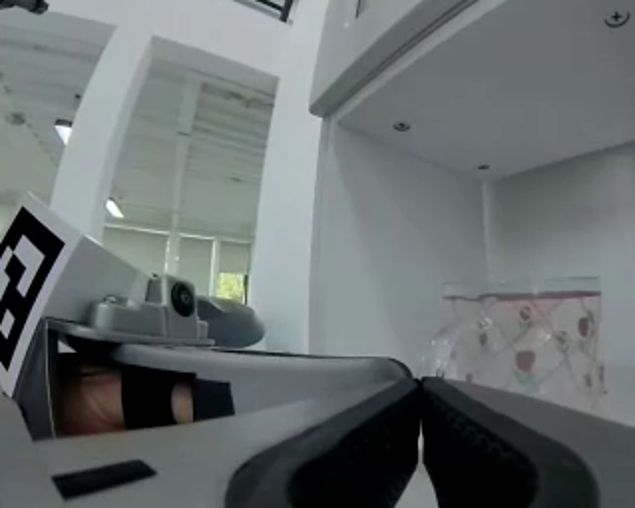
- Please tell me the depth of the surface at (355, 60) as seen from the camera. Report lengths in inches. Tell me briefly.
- The surface at (355, 60) sits about 8.0 inches away.
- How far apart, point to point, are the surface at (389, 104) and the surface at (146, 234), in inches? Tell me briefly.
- approx 240.0 inches
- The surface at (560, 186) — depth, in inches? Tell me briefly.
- About 10.4 inches from the camera.
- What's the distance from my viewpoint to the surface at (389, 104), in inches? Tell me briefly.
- 8.7 inches, roughly.
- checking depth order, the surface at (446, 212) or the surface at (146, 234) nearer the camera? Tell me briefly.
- I'd say the surface at (446, 212).
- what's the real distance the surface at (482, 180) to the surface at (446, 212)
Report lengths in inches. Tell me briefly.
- Best guess: 3.3 inches.
